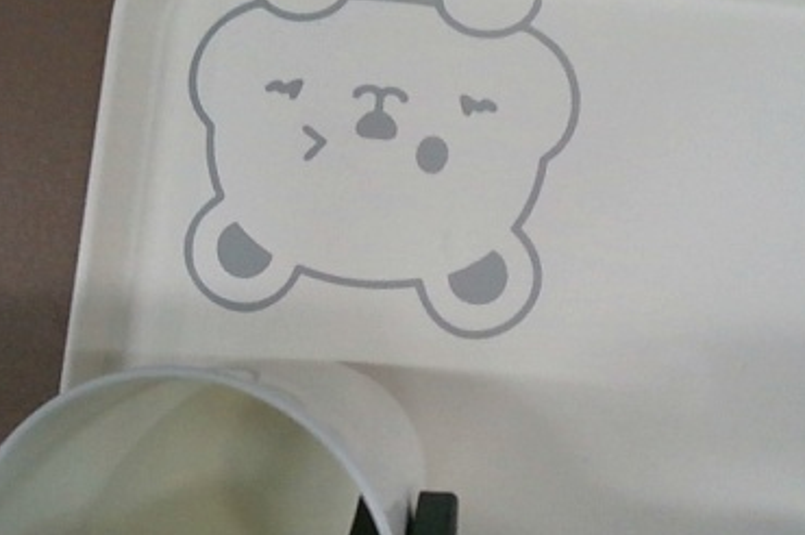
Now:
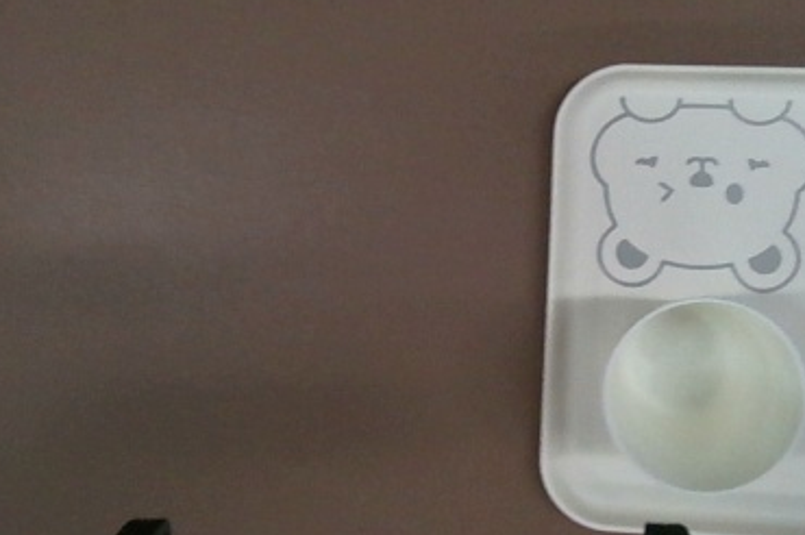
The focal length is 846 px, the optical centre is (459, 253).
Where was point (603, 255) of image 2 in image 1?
[195, 250]
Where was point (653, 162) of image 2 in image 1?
[296, 89]
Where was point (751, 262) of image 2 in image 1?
[453, 280]
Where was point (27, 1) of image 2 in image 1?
out of view
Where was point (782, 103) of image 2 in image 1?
[525, 1]
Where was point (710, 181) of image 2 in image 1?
[391, 130]
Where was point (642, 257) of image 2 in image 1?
[263, 258]
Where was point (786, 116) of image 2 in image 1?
[531, 24]
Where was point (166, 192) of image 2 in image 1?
out of view
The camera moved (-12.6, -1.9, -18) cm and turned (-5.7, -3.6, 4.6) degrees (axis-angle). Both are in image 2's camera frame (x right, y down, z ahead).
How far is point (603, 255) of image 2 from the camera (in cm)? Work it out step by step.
Match in image 1: (195, 250)
Lens distortion: small
Corrected for the turn = (195, 250) rotated by (5.7, 3.6, -4.6) degrees = (249, 185)
Shift in x = 249 - 603 = -354 px
Pixels from centre = 249 - 459 = -210 px
Depth = (focal length · move right - pixels from centre · move ahead) / shift = (846 · (-12.6) - (-210) · (-18)) / (-354) = (-10659.6 - 3780) / (-354) = -14439.6 / (-354) = 40.8 cm
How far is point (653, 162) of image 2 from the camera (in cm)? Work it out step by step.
Match in image 1: (296, 89)
Lens distortion: small
Corrected for the turn = (296, 89) rotated by (5.7, 3.6, -4.6) degrees = (331, 14)
Shift in x = 331 - 653 = -322 px
Pixels from centre = 331 - 459 = -128 px
Depth = (focal length · move right - pixels from centre · move ahead) / shift = (846 · (-12.6) - (-128) · (-18)) / (-322) = (-10659.6 - 2304) / (-322) = -12963.6 / (-322) = 40.3 cm
